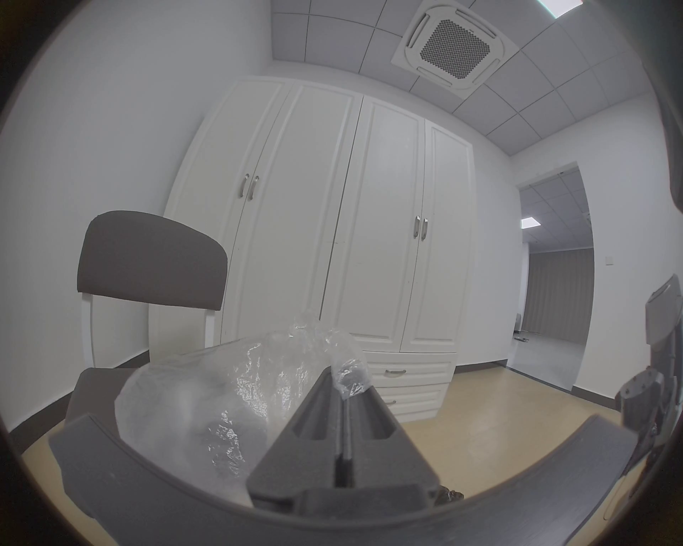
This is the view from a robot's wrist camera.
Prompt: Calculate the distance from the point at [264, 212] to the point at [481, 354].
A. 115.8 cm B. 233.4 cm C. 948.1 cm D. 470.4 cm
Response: B

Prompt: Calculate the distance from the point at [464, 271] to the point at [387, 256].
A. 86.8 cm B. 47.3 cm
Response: B

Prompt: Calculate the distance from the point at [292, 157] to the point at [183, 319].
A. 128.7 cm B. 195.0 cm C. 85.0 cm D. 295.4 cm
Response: C

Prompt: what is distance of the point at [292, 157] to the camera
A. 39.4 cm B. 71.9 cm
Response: B

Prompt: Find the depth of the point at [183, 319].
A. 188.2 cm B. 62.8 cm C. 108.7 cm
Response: B

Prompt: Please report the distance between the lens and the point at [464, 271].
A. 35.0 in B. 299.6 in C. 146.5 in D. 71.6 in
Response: A

